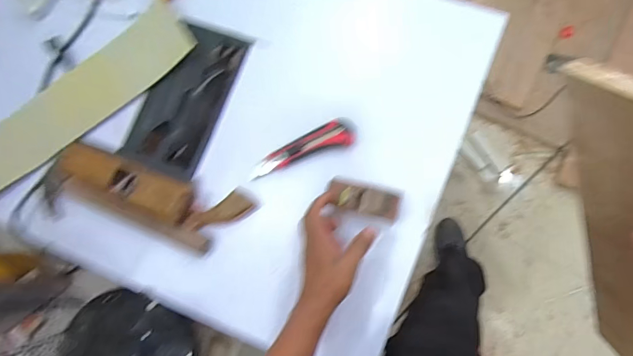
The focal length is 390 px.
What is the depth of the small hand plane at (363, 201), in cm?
57.7
